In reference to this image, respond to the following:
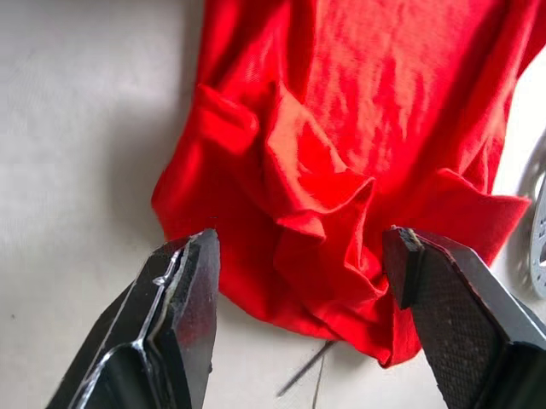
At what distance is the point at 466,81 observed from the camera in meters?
0.196

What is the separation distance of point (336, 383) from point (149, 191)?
0.569ft

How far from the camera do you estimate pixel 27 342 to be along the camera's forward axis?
0.123 metres

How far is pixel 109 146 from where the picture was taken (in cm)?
11.6

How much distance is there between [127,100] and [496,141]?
0.719ft

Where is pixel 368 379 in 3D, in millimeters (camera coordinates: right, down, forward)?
(66, 123, 230)

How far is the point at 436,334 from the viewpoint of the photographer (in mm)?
78

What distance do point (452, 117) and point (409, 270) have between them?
146 millimetres

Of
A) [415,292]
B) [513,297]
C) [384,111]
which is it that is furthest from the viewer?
[384,111]

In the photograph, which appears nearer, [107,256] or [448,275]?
[448,275]

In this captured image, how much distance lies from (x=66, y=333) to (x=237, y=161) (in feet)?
0.312

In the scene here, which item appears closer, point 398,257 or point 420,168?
point 398,257

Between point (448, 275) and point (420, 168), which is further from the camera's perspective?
point (420, 168)

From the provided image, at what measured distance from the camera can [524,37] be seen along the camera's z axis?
19.0cm

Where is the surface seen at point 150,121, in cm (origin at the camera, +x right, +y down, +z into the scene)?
(-4.4, -2.9, 11.9)

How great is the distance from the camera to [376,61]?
16.3 centimetres

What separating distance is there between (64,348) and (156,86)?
0.351ft

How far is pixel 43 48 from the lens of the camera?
0.328 ft

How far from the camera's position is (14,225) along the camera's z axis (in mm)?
110

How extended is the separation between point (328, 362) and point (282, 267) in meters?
0.099

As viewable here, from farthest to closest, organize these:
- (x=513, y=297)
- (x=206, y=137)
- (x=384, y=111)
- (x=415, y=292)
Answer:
(x=384, y=111) > (x=206, y=137) > (x=415, y=292) > (x=513, y=297)

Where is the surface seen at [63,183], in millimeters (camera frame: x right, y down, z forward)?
(-71, -7, 113)

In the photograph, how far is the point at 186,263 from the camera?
0.246 feet
